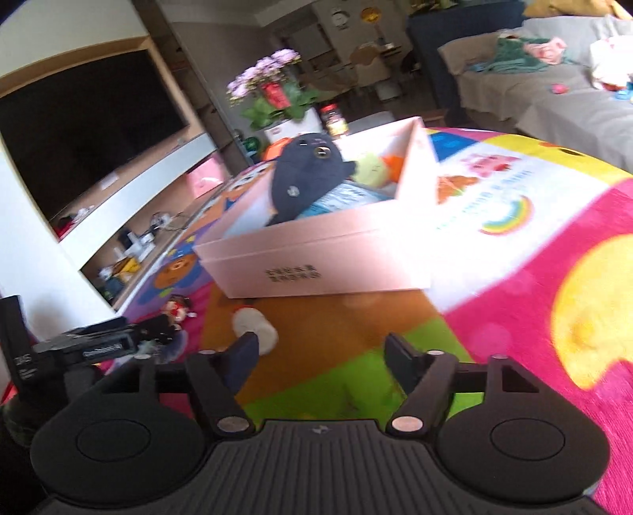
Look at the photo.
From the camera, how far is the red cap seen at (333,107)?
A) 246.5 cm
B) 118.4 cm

B

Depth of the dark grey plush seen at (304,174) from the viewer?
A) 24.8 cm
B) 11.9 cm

A

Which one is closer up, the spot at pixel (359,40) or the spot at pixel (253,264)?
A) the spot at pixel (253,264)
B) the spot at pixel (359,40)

A

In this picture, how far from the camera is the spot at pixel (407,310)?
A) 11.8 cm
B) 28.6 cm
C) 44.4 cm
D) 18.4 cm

D

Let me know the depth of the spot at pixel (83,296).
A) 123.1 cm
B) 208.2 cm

A

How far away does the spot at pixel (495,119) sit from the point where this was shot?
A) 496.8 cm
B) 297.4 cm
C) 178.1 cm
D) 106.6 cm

D

